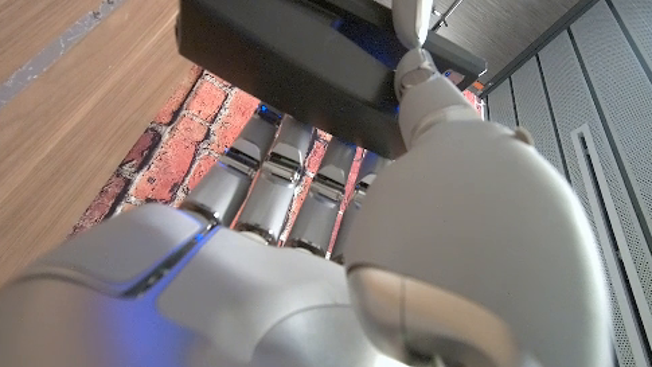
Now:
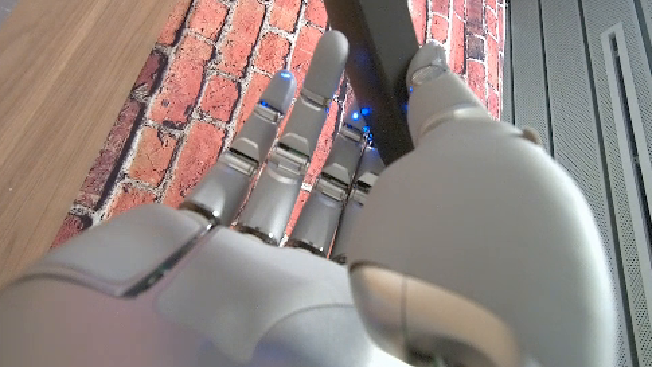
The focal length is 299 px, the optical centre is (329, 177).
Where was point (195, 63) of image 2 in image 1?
[188, 143]
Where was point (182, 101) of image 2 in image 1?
[169, 179]
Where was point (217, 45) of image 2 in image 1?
[212, 126]
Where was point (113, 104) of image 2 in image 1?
[97, 179]
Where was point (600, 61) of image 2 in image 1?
[572, 156]
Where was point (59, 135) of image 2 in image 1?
[31, 214]
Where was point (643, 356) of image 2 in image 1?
out of view
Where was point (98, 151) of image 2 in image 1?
[72, 227]
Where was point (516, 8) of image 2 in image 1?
[493, 105]
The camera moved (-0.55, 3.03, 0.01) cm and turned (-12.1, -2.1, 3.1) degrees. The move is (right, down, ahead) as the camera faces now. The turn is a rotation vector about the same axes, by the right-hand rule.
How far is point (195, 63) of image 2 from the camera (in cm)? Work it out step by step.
Same point in image 1: (188, 143)
Lens distortion: small, but non-square pixels can throw off triangulation
Depth ≈ 55.5 cm
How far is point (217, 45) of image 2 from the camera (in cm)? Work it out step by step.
Same point in image 1: (212, 126)
Lens distortion: small, but non-square pixels can throw off triangulation
Depth ≈ 57.9 cm
